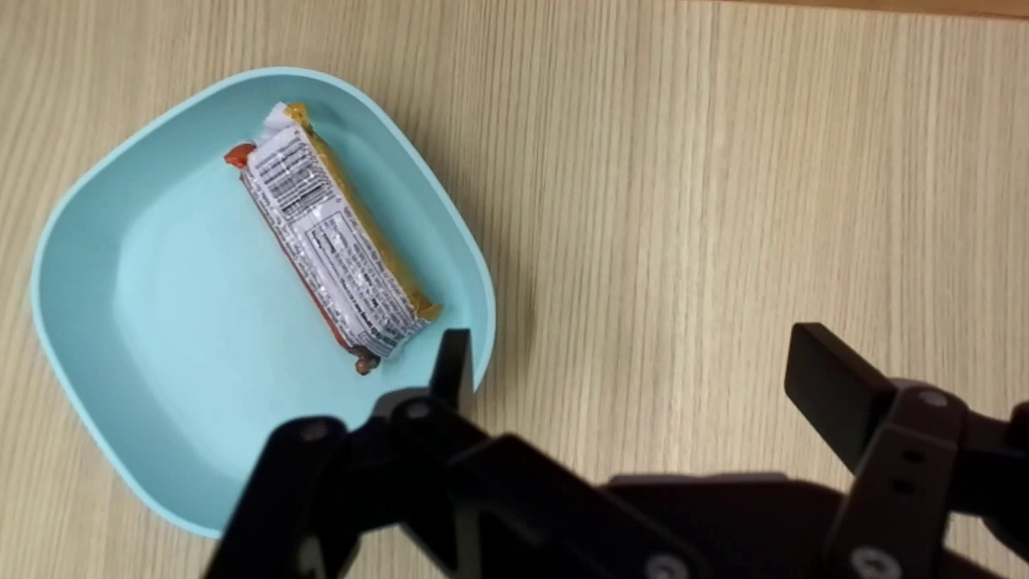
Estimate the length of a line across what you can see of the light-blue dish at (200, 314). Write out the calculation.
Actual span ~ 18.6 cm
Edge pixels: (67, 394), (440, 182)
Span in pixels = sqrt((440 - 67)**2 + (394 - 182)**2) = 429 px
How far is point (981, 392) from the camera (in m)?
0.271
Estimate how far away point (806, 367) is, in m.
0.148
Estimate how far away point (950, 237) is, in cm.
27.6
